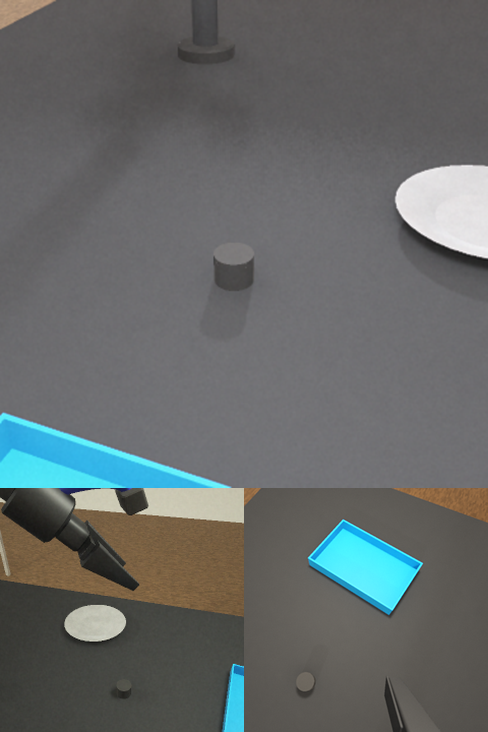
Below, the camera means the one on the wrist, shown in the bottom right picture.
How far do I need to slide sideways to line up with the tray? No need to be exact. Tell me briefly.
Around 3 inches right.
State whether the cap appears left or right of the gripper. Tell me briefly.
The answer is left.
If the gripper moves 3.6 inches in the direction it points, is it still short of the cap, or not? True or false?
true
What depth does the camera see the tray at? No need to be exact. Tell me briefly.
Depth: 19 inches.
